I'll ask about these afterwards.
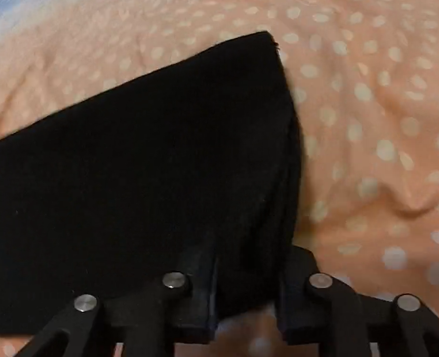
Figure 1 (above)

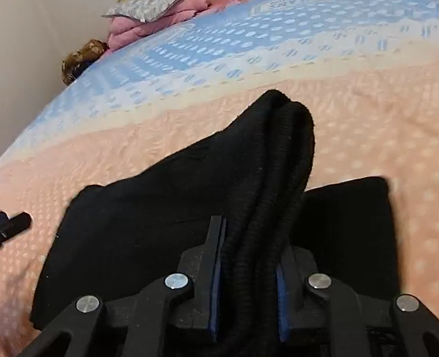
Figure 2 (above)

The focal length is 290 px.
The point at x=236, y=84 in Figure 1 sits 142mm from the camera.
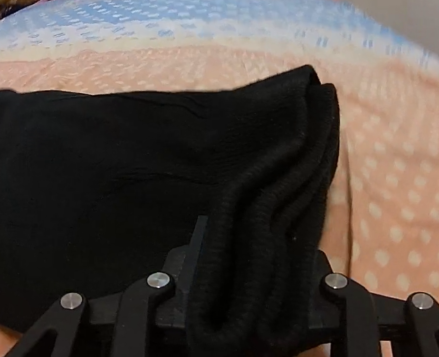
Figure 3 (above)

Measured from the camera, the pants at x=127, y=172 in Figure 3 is 128mm away.
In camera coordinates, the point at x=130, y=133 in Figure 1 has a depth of 146mm.
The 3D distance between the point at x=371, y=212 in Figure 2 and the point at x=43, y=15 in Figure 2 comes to 2570mm.
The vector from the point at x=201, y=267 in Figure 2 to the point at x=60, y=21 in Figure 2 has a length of 2475mm.
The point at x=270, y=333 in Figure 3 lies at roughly 70mm from the camera.
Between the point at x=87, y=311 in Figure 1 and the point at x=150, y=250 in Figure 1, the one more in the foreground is the point at x=87, y=311 in Figure 1.
